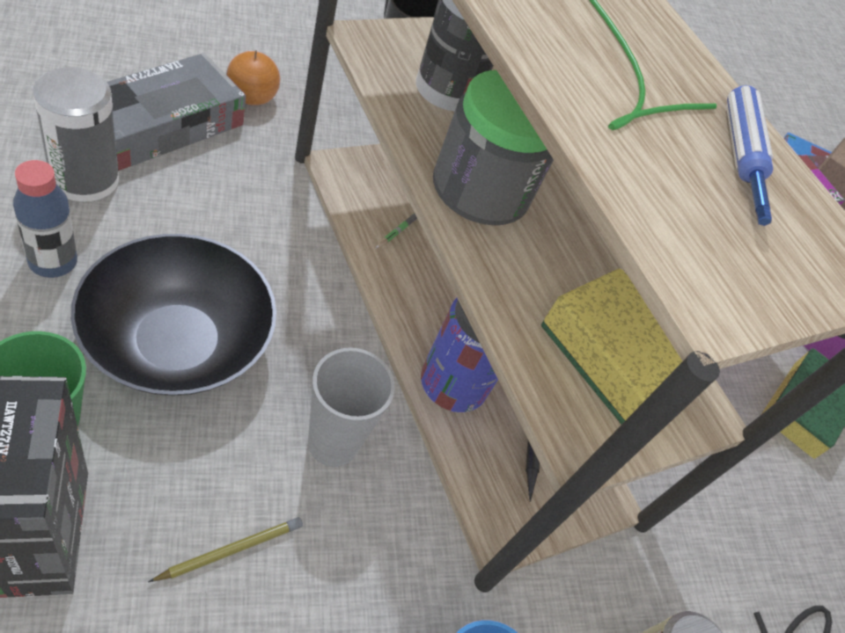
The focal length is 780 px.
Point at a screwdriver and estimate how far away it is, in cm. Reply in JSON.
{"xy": [751, 146], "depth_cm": 47.7}
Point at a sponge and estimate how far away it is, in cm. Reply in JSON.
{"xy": [612, 341], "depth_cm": 56.6}
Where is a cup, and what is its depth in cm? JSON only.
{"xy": [349, 395], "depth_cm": 68.9}
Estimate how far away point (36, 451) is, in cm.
48.6
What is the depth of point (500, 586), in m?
0.67
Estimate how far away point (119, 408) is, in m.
0.68
